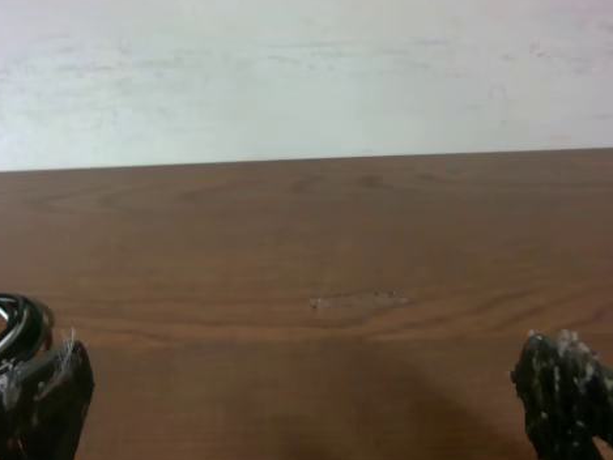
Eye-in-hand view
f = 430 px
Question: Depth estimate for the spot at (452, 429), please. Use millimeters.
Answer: 261 millimeters

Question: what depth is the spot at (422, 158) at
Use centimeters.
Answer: 60.6 centimeters

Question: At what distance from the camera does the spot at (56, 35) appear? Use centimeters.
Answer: 52.0 centimeters

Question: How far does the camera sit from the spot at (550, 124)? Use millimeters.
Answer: 599 millimeters

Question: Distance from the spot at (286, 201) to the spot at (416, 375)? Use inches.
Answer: 10.7 inches

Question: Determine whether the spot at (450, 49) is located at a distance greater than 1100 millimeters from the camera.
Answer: no

